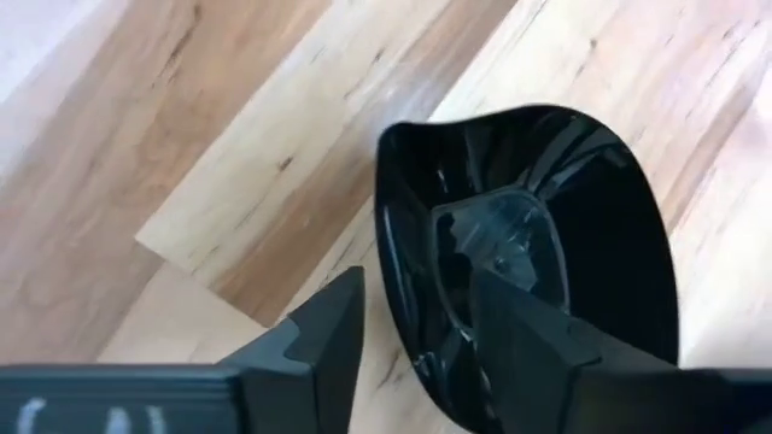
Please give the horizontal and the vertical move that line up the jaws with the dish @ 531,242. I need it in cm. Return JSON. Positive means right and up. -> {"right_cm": 3.6, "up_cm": 0.5}
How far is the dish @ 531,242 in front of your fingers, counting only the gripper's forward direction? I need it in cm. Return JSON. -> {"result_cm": 2.1}
